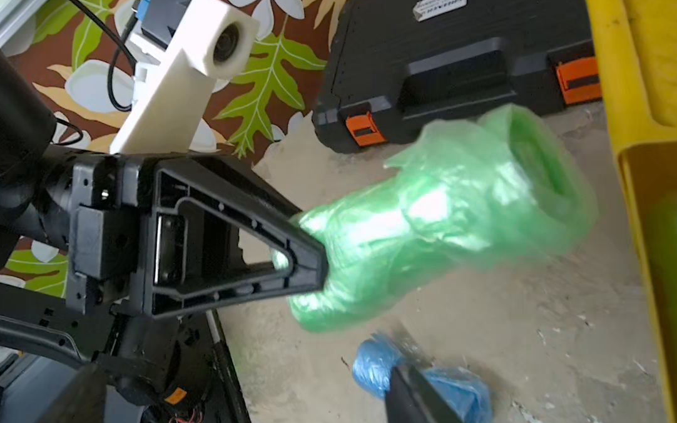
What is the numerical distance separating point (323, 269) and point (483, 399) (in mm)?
251

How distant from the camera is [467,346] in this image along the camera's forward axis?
0.421 metres

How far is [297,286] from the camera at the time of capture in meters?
0.173

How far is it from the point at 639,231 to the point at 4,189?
28.8 cm

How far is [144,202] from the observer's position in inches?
6.56

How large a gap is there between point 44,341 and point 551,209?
44.3 cm

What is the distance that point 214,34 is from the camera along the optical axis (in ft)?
0.563

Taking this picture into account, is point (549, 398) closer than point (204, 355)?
Yes

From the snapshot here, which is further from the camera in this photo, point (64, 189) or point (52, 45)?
point (52, 45)

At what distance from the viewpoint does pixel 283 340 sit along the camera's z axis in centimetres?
51.1

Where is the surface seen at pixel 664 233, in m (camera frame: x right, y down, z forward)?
(0.133, 0.006, 0.217)

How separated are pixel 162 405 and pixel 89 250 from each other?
0.381 m

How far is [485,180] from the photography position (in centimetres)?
12.7

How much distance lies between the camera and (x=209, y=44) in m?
0.172

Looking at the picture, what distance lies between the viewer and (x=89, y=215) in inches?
6.20

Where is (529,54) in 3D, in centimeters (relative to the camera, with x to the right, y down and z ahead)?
(18.0, -14.6, 44.7)

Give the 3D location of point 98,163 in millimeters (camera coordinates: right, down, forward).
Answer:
(-99, -18, 156)

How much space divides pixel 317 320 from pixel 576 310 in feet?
0.968

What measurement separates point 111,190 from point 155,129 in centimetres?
4.0

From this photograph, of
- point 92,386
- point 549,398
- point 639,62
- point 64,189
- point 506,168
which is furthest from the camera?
point 549,398

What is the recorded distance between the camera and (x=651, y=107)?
205 mm

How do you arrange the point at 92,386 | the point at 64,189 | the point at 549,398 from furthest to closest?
the point at 549,398
the point at 64,189
the point at 92,386
